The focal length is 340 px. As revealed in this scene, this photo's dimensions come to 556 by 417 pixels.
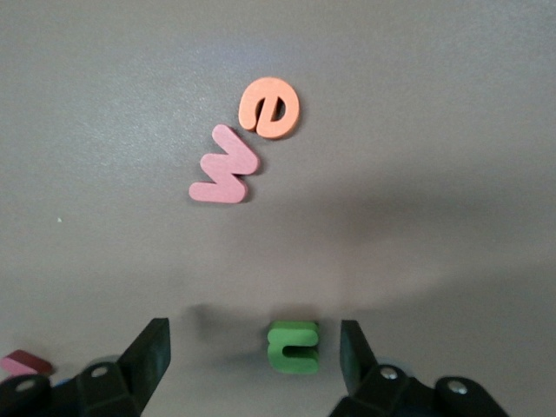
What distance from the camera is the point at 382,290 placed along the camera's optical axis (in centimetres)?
15.8

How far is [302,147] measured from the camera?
6.00 inches

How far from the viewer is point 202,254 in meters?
0.164

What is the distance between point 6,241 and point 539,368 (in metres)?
0.270

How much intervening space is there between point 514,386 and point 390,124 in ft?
0.449

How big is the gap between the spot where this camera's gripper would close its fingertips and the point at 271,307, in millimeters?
14

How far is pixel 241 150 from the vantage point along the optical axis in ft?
0.484

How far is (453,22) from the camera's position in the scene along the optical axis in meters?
0.140

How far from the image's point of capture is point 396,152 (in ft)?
0.488

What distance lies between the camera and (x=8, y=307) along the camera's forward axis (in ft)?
0.583

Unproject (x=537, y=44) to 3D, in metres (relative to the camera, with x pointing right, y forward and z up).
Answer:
(0.106, 0.138, 0.068)

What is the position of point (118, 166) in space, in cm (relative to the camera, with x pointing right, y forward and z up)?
(-7.8, 16.2, 2.1)

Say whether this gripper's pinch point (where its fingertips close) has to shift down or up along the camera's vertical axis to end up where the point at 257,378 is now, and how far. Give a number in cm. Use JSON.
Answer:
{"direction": "down", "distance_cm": 2.6}

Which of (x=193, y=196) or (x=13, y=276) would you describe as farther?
(x=13, y=276)

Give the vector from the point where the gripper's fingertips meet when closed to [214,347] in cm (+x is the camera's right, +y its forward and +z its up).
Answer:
(-2.3, 0.6, -1.0)

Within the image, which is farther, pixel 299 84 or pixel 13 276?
pixel 13 276

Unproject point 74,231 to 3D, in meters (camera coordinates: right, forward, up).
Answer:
(-0.104, 0.168, -0.011)

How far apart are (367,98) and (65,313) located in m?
0.185

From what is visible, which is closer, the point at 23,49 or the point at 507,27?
the point at 507,27

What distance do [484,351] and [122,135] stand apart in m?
0.200

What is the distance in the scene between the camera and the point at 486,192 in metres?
0.148

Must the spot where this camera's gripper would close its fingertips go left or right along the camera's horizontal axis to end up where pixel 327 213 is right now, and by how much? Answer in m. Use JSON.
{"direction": "right", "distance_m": 0.033}

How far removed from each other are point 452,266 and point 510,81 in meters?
0.083

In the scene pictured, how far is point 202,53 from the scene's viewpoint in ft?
0.496

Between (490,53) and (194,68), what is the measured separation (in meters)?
0.128
